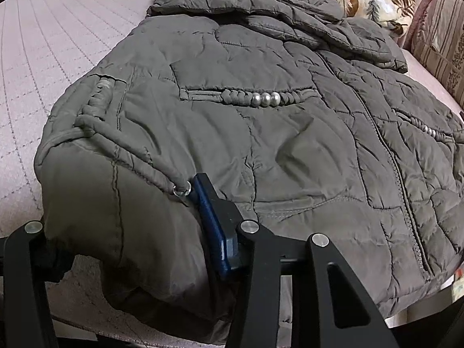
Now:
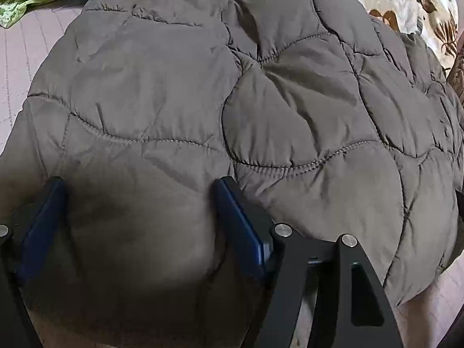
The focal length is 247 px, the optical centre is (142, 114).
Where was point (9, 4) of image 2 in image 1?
out of view
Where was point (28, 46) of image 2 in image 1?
out of view
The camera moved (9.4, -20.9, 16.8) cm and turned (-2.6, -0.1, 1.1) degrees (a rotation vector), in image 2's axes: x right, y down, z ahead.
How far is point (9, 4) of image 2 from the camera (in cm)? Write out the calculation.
In image 1: out of view, so can't triangulate
Depth ≈ 44.5 cm
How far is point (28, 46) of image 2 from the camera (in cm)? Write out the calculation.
In image 1: out of view, so can't triangulate
Depth ≈ 36.6 cm
